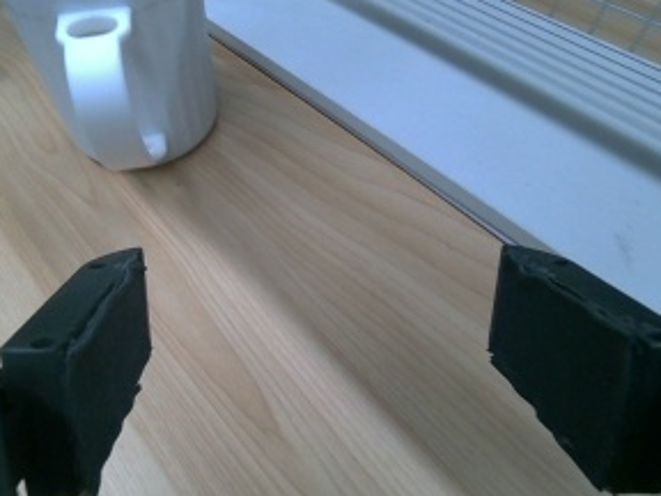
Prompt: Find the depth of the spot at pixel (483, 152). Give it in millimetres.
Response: 254 millimeters.

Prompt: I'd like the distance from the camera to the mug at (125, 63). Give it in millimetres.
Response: 174 millimeters.

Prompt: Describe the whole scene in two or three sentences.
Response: A light wood-grain surface fills most of the view, with a white mug near the top left corner. A pale panel with long parallel ridges runs diagonally across the top right. Two black gripper fingers reach in from the lower left and lower right, with nothing held between them.

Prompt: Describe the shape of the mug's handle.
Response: It is a long, curved strap that bows outward from the side of the mug.

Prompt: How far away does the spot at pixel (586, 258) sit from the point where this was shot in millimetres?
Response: 222 millimeters.

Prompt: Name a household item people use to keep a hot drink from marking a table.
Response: A coaster is used to keep a hot drink from marking a table.

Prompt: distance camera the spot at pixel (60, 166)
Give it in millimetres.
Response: 250 millimeters.

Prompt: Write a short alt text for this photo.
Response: A white mug stands on a wood-grain surface beside a pale ridged panel, with two dark gripper fingers in the foreground.

